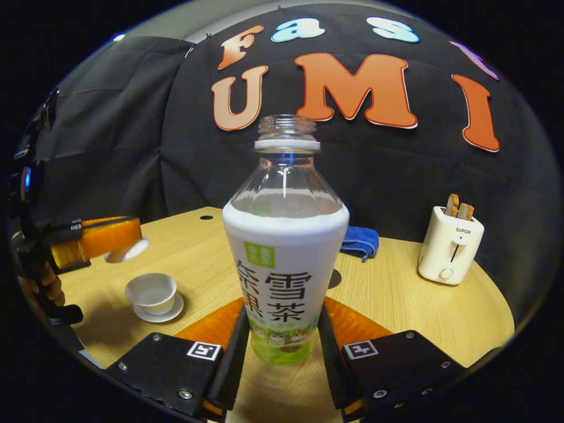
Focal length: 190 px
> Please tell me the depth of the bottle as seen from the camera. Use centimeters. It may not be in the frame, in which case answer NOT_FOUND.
7.0
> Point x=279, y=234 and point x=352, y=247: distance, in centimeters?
41.5
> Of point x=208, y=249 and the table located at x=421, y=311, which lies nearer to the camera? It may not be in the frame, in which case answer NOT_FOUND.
table located at x=421, y=311
